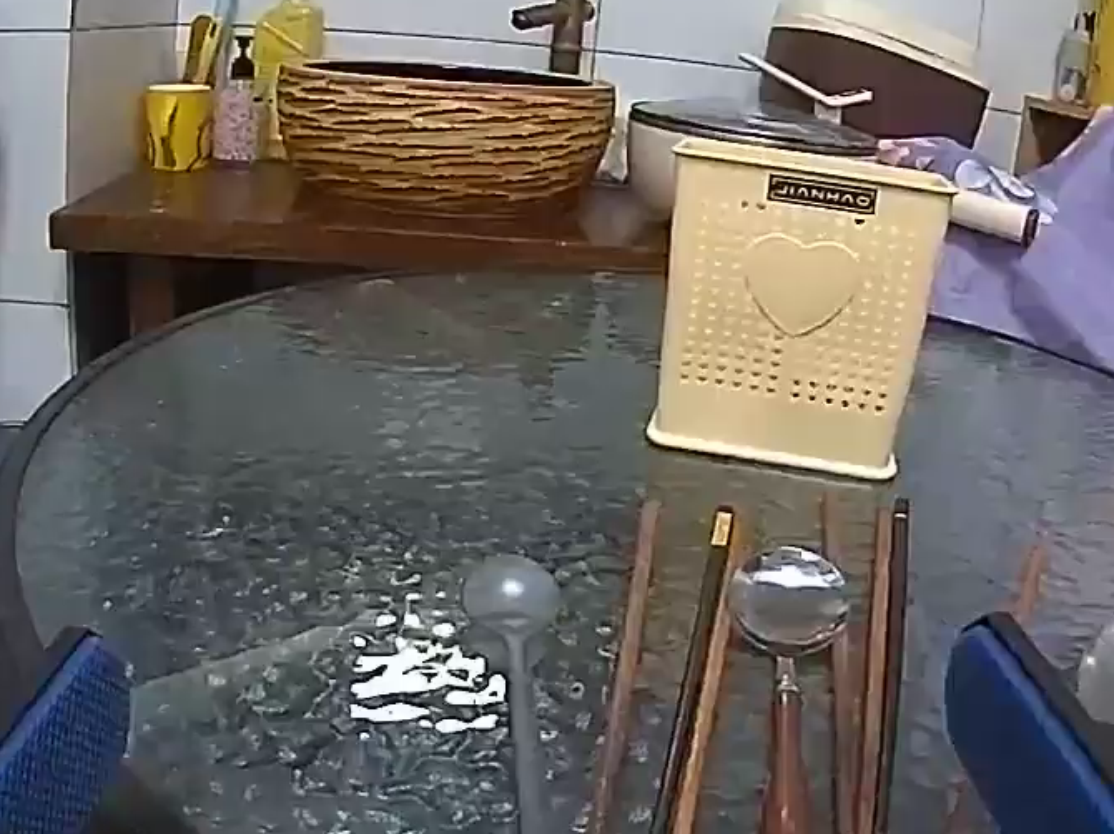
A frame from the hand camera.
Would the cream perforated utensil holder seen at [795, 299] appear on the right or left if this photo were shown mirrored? left
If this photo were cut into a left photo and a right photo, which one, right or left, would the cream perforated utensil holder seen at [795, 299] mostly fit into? right
